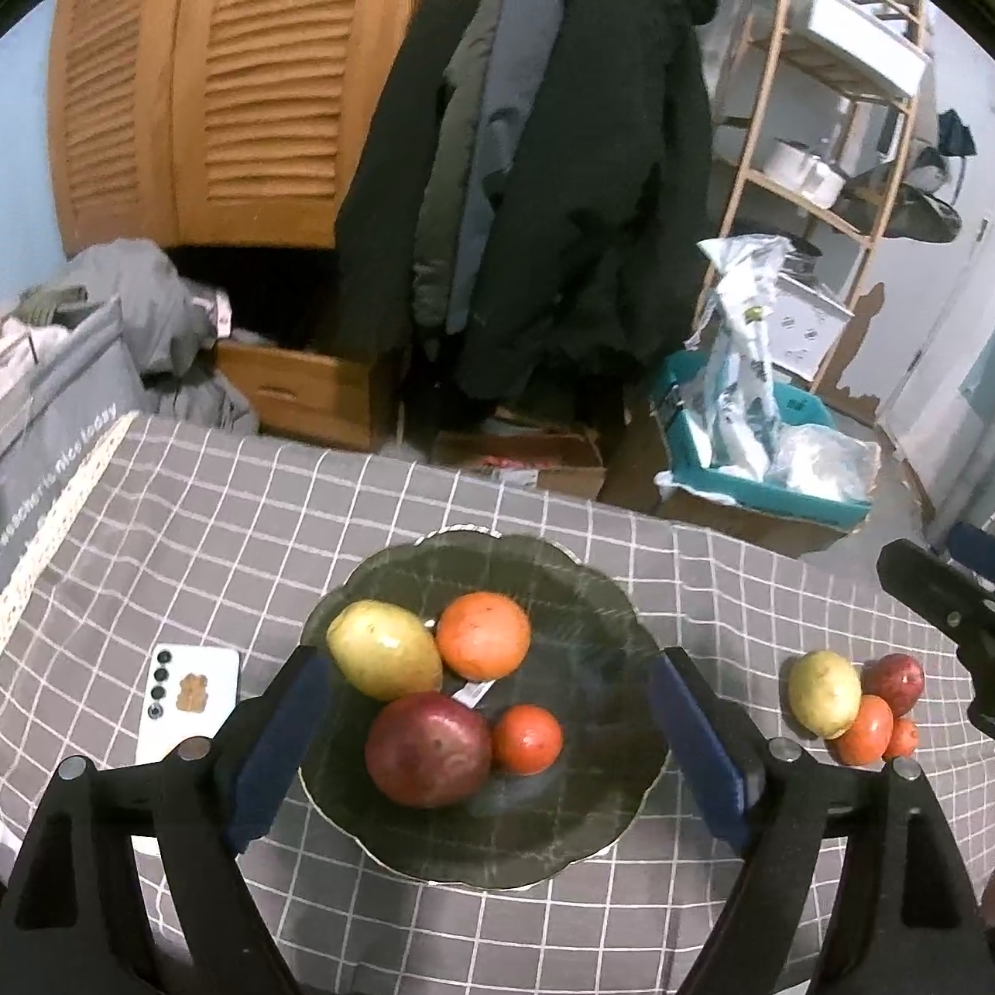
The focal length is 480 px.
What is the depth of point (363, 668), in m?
0.268
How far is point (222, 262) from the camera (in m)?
0.722
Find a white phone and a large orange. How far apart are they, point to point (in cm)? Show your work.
White phone: pixel (191, 683), depth: about 27.4 cm
Large orange: pixel (484, 630), depth: about 29.5 cm
Offset in the image plane: about 21.2 cm
Depth offset = 29.5 - 27.4 = 2.1 cm
Straight-line distance = sqrt(offset in the image plane^2 + depth offset^2) = sqrt(21.2^2 + 2.1^2) = 21.3 cm
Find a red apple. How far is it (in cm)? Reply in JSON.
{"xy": [428, 749], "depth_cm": 23.2}
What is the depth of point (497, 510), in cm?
40.0
